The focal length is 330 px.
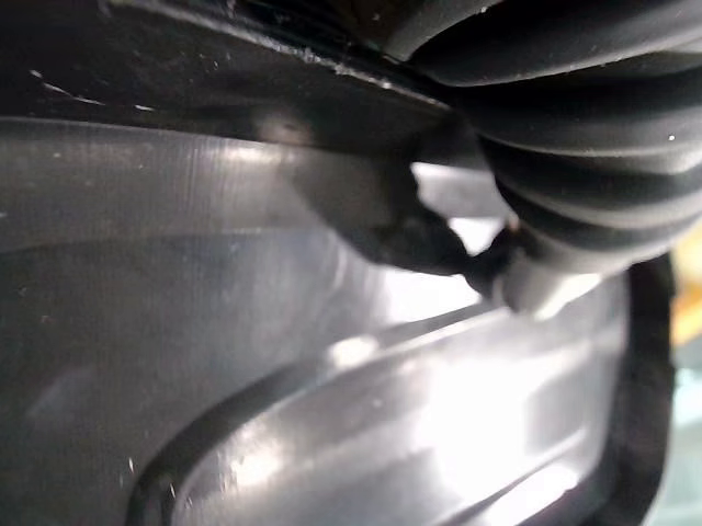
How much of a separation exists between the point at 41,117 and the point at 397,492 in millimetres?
152

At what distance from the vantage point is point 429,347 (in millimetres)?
126

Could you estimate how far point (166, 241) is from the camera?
0.267 feet

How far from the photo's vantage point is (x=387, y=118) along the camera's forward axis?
8.1cm

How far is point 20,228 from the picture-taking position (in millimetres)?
69

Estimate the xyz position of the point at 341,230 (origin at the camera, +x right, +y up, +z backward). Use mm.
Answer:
(-5, 14, -102)

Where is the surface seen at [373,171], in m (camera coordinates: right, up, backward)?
(0.004, 0.032, -0.103)

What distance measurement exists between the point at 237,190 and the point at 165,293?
0.103 ft

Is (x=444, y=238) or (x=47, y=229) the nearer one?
(x=47, y=229)

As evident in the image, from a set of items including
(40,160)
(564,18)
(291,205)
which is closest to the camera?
(564,18)

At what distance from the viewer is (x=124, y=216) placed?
0.251 ft

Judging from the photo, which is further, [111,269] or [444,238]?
[444,238]

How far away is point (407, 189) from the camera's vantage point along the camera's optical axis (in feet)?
0.358

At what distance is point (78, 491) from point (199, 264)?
5.9 cm

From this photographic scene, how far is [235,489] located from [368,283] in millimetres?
70

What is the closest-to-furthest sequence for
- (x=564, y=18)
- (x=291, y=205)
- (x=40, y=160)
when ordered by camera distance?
1. (x=564, y=18)
2. (x=40, y=160)
3. (x=291, y=205)

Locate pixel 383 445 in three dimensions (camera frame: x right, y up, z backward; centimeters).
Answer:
(0.9, -6.2, -12.1)

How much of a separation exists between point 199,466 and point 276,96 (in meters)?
0.094

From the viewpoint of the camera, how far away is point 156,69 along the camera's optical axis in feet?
0.198

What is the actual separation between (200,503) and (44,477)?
0.117 feet

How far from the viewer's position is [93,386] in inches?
3.07

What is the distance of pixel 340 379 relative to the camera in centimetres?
11.0
